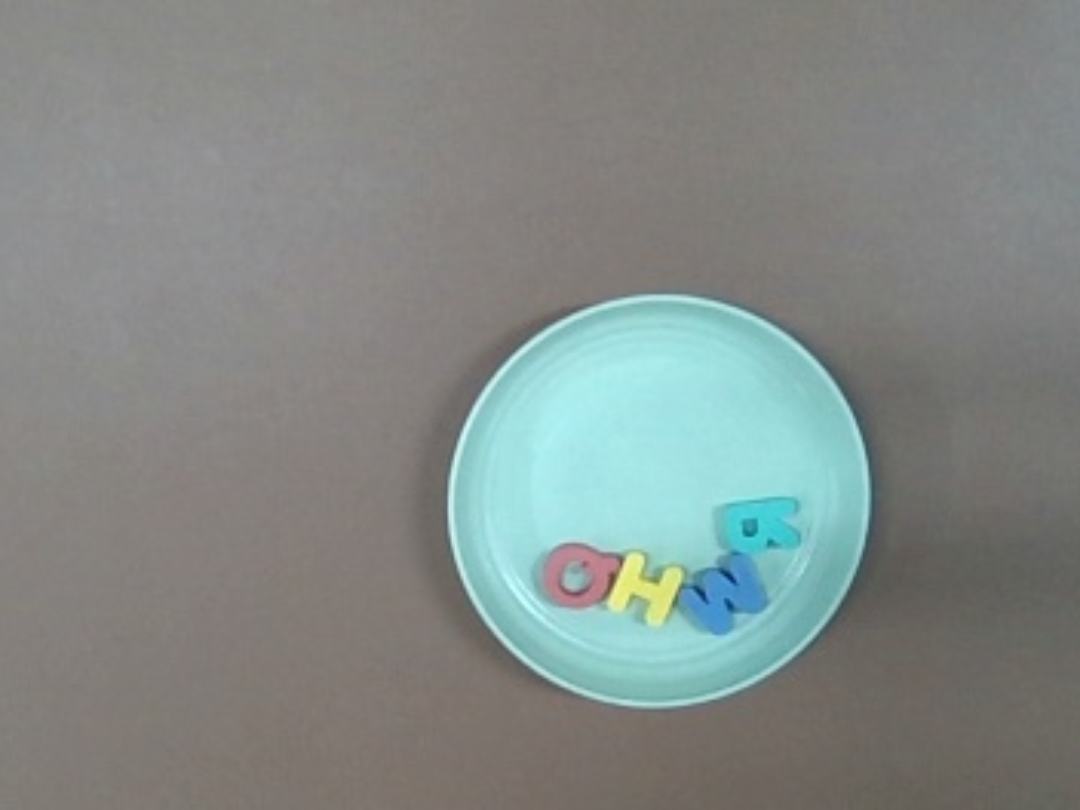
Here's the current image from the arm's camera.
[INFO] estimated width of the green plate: 198mm
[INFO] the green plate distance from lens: 579mm
